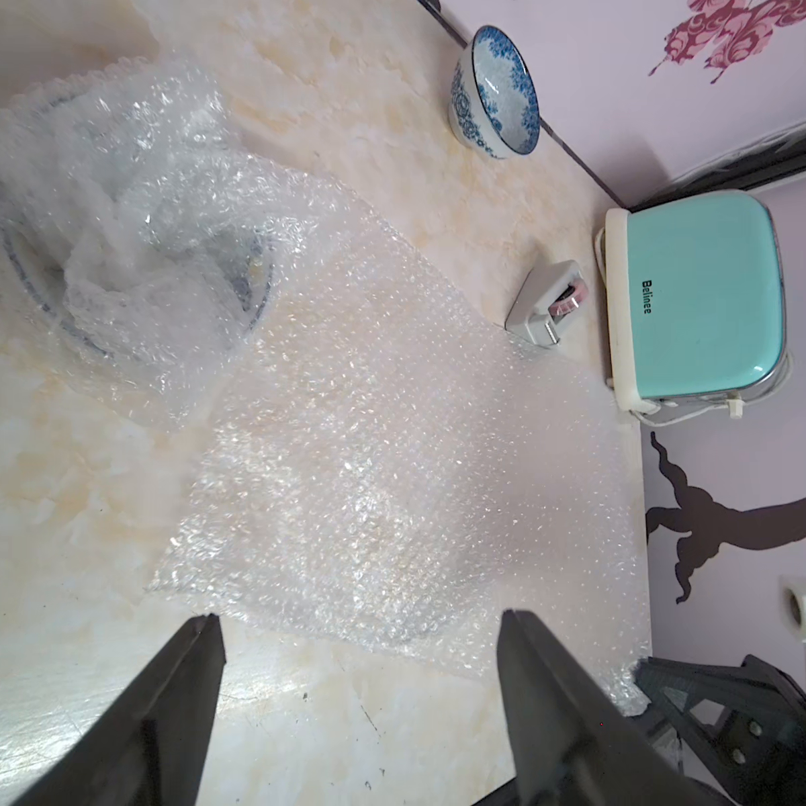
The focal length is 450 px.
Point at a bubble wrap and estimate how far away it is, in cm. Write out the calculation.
Position in the image: (408, 494)
Edge pixels: (193, 604), (444, 279)
Span in pixels = √((444 − 193)² + (604 − 279)²) = 411 px
True span ≈ 32.0 cm
Distance = focal length × true span ÷ span in pixels = 450 × 32.0 ÷ 411 = 35.0 cm
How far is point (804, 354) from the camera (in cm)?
62.0
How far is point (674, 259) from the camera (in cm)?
60.2
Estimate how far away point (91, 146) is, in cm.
19.1
